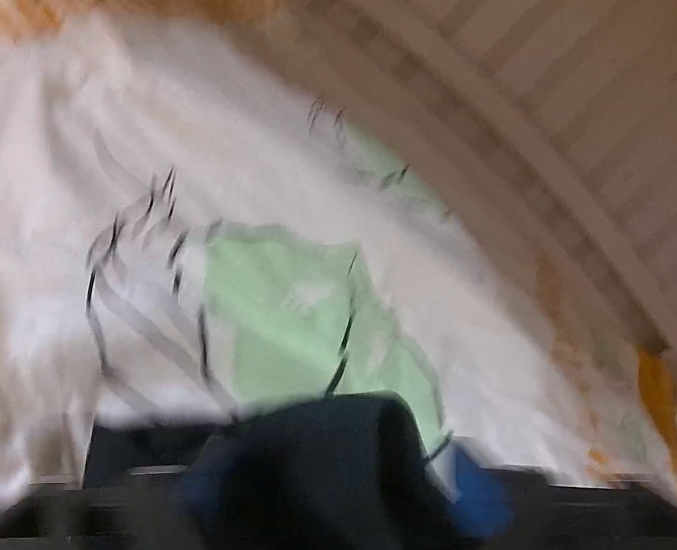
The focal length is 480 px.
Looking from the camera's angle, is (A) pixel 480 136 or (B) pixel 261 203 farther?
(A) pixel 480 136

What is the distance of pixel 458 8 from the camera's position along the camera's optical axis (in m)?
0.909

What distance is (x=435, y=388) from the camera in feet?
1.256

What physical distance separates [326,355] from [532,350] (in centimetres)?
34.6

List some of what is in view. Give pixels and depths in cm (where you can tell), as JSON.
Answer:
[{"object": "white slatted bed rail", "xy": [574, 66], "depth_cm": 91.3}, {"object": "dark navy garment", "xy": [310, 460]}]

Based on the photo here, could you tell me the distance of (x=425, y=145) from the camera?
34.94 inches

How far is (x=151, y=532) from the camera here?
2.68 inches

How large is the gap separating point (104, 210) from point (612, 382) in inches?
36.71

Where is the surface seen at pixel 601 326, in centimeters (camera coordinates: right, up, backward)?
(61.6, -10.6, -100.5)

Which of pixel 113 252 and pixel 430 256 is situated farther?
pixel 430 256

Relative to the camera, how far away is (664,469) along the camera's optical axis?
701 millimetres

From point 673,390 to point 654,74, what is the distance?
0.785 m

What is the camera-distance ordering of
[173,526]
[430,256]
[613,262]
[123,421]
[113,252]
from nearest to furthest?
[173,526] < [123,421] < [113,252] < [430,256] < [613,262]

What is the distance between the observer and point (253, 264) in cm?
33.4

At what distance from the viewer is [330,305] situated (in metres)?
0.365

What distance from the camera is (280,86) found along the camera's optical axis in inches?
25.84

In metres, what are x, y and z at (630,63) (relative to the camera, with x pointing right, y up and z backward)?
(0.659, 0.510, -0.879)

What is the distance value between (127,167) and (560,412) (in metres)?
0.531
